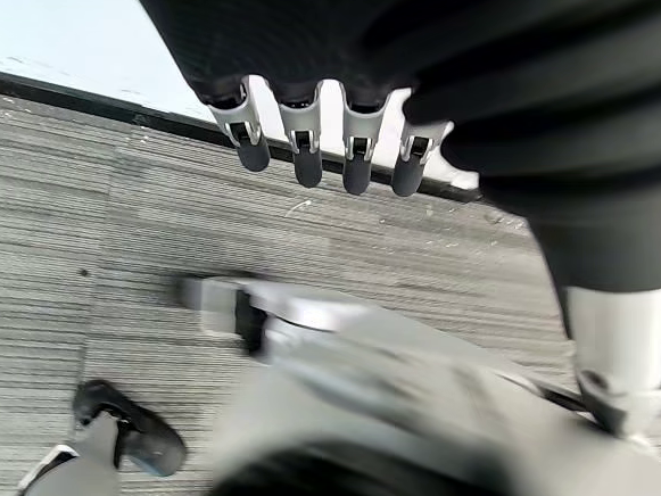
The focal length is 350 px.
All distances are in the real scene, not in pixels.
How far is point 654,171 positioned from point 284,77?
0.068 metres

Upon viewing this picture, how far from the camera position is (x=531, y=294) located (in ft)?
2.437

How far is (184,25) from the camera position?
69mm

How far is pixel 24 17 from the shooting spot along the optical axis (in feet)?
1.387

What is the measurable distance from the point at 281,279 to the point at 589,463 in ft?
1.725

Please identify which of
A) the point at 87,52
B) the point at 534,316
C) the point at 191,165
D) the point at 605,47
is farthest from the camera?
the point at 534,316

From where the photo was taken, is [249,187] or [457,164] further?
[249,187]

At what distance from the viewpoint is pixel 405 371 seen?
0.525ft

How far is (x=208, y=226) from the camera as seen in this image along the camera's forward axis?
58.6 cm

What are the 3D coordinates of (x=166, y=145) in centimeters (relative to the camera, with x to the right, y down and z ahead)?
(-26.3, -16.4, 58.8)

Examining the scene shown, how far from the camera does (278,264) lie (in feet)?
1.996

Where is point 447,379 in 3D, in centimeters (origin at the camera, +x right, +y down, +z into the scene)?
(5.1, 5.7, 15.1)

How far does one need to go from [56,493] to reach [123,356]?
23.9cm

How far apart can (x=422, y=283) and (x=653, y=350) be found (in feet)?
1.972

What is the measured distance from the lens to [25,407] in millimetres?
486

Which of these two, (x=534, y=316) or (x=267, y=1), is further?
(x=534, y=316)

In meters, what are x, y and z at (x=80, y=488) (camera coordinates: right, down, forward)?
(-0.236, 0.227, 0.319)

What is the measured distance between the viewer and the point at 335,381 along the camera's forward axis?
0.556 feet

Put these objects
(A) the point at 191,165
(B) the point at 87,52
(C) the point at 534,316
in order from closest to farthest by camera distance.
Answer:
(B) the point at 87,52
(A) the point at 191,165
(C) the point at 534,316

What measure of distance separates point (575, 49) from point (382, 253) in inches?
24.58

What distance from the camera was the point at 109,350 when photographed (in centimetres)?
52.3

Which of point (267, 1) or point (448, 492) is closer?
point (267, 1)
